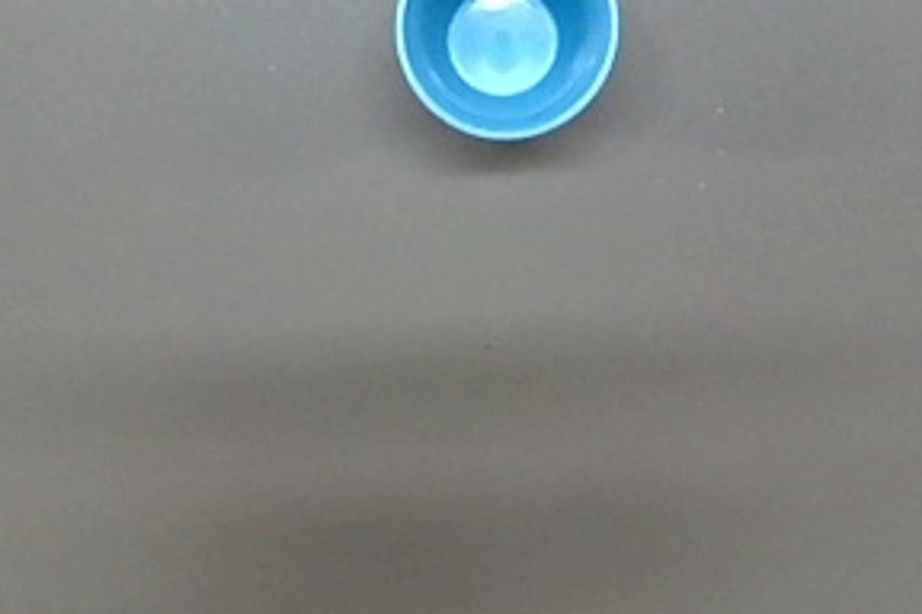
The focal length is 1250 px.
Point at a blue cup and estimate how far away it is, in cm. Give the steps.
Position in the image: (510, 39)
Edges: (398, 27), (616, 27)
Size in pixels = 616 - 398 = 218 px
Physical size ≈ 8.9 cm
Depth = focal length * physical size / size in pixels = 1250 * 8.9 / 218 = 51.0 cm
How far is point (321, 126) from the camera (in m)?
0.555
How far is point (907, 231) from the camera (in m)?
0.557
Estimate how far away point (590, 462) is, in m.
0.578
